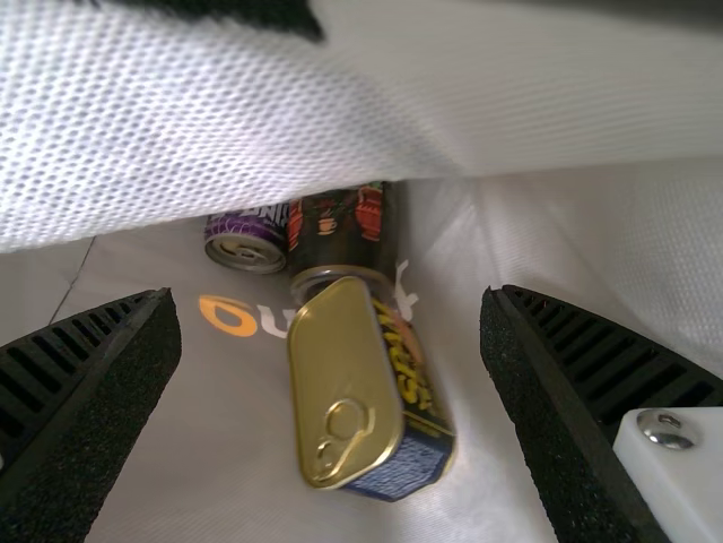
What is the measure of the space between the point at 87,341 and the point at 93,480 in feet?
0.089

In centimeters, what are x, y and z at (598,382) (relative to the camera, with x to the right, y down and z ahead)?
(4.1, 1.9, 7.6)

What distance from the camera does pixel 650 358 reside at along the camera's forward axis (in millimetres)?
80

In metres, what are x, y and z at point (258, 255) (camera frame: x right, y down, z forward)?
(-0.070, -0.011, 0.300)

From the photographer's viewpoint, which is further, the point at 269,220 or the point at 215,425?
the point at 269,220

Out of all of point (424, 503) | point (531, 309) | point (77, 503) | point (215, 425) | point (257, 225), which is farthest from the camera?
point (257, 225)

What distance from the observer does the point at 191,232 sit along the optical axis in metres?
0.339

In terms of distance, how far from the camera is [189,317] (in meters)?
0.297

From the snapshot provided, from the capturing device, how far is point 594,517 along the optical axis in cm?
6.2

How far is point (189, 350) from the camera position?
0.283m

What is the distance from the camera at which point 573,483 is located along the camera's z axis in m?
0.067

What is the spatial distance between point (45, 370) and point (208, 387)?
0.661 feet

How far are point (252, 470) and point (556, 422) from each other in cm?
21.3

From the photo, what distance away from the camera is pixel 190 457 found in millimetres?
245

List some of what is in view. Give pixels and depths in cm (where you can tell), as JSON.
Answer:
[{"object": "purple can", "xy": [245, 236], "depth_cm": 28.9}, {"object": "gold-lidded tin", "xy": [347, 391]}]

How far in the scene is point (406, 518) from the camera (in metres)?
0.223

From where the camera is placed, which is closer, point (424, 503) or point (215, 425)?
point (424, 503)

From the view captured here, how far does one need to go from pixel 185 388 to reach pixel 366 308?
12.8 centimetres
